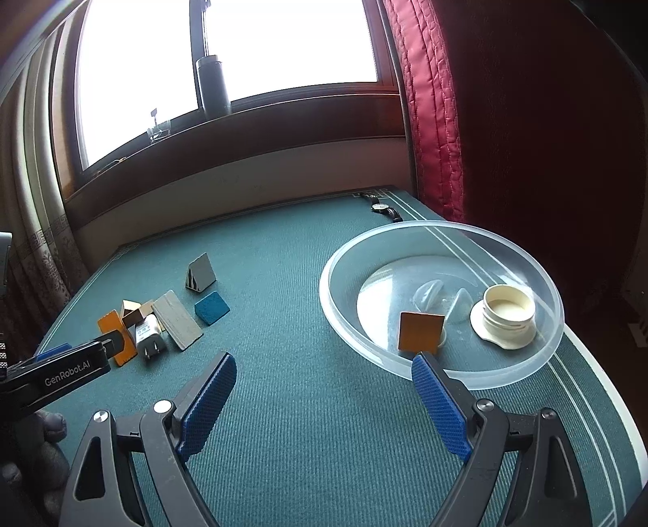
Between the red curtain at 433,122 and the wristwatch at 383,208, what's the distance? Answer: 186 mm
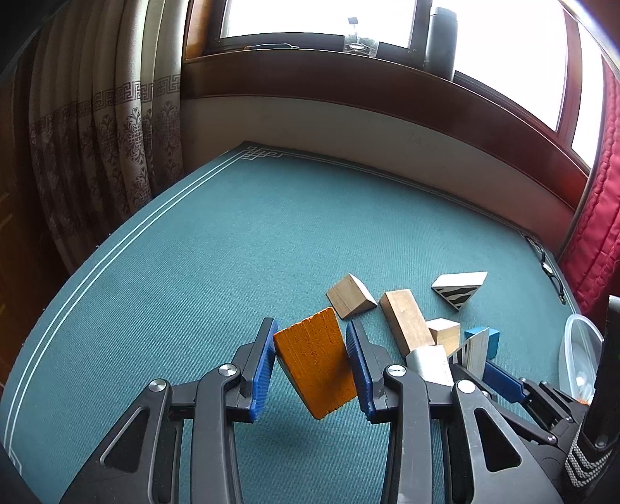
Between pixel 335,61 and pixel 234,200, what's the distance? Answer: 339 mm
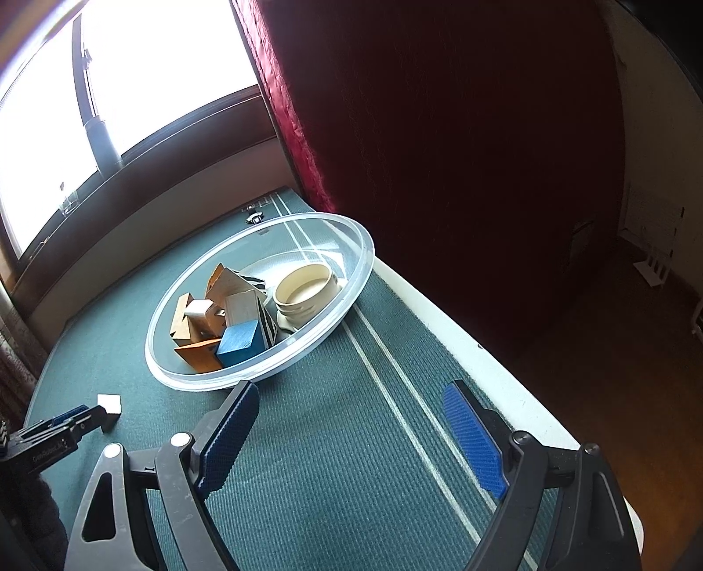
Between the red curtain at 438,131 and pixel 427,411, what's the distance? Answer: 407 mm
